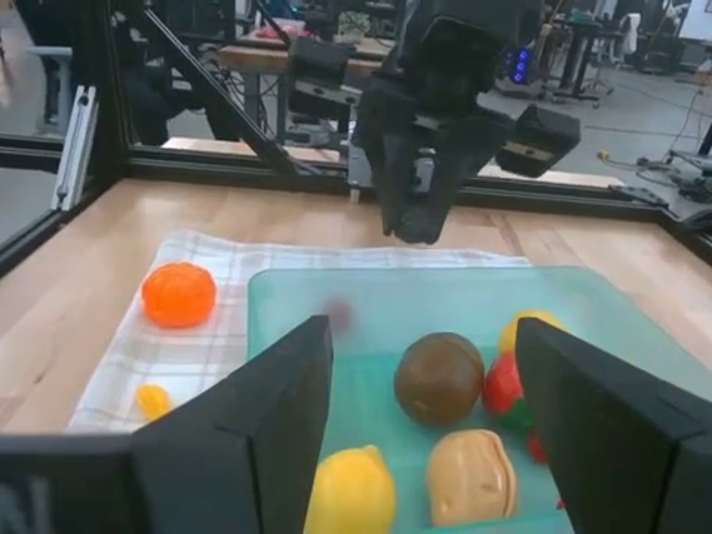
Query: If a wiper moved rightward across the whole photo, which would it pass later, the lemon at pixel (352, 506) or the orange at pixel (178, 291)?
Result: the lemon
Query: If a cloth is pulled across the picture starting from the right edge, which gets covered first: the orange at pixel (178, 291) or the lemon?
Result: the lemon
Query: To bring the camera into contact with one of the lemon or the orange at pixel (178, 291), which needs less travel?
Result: the lemon
